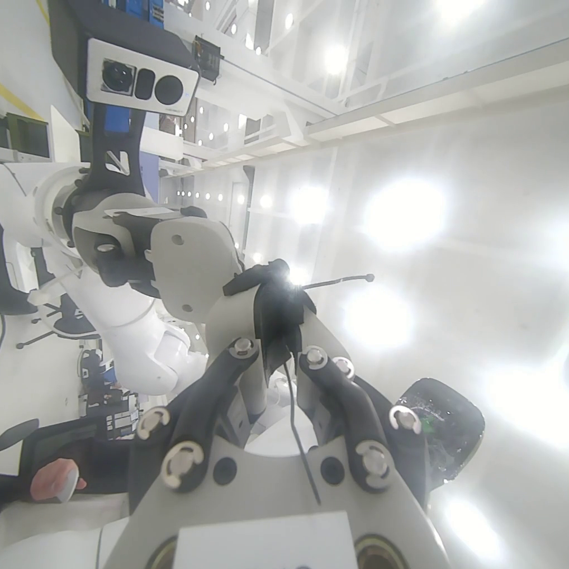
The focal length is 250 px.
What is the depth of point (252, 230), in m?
6.618
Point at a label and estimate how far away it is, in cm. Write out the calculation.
Position in the image: (307, 552)
Endpoints: (176, 550), (354, 550)
Size in the image = 354 - 176 = 178 px
Real size ≈ 3.6 cm
Distance from the camera = focal length × real size / size in the image = 250 × 3.6 / 178 = 5.1 cm
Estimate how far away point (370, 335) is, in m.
4.595
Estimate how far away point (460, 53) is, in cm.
364.2
